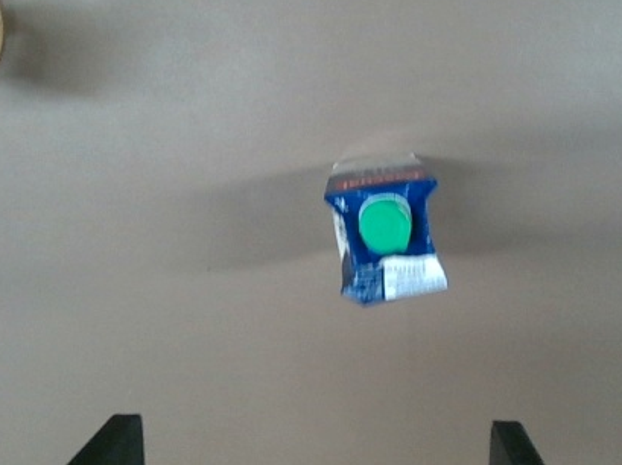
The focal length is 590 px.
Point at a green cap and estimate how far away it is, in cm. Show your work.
Position in the image: (385, 216)
Edge pixels: (385, 198), (385, 254)
Size in the image = 254 − 198 = 56 px
True size ≈ 3.4 cm
Distance = focal length × true size / size in the image = 590 × 3.4 / 56 = 35.8 cm
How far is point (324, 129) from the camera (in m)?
0.540
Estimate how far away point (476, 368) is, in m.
0.592
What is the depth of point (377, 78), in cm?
53.2
